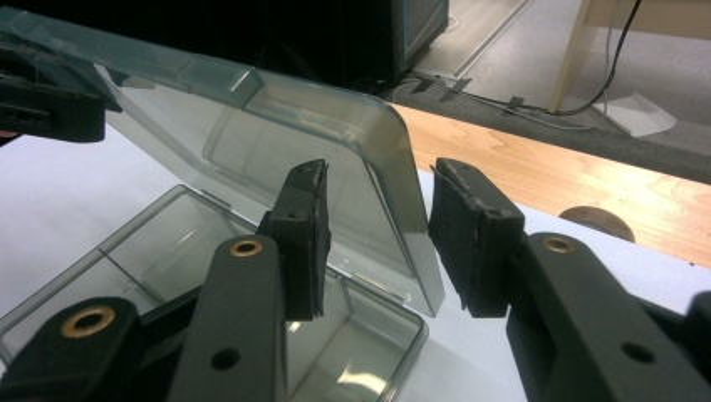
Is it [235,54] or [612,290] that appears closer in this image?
[612,290]

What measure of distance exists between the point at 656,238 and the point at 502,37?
76.76 inches

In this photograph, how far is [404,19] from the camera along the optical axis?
1488 mm

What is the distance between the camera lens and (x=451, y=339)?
0.203 m

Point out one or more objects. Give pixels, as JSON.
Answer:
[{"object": "box", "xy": [170, 243]}]

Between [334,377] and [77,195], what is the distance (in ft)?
0.979

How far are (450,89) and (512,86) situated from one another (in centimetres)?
26.6

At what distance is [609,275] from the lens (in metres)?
0.064

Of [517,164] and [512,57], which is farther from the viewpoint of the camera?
[512,57]

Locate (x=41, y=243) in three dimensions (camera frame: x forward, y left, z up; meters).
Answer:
(0.296, 0.257, -0.035)

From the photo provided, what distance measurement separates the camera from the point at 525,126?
1.396m

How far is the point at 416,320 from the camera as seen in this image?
0.573ft

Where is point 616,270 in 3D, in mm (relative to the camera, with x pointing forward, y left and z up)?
(218, -157, -42)

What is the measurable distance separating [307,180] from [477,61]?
1907 millimetres

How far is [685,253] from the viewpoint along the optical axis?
0.796 feet

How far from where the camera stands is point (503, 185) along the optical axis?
0.304 m

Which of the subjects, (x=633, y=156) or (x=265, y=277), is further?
(x=633, y=156)

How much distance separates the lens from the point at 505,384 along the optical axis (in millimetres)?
184
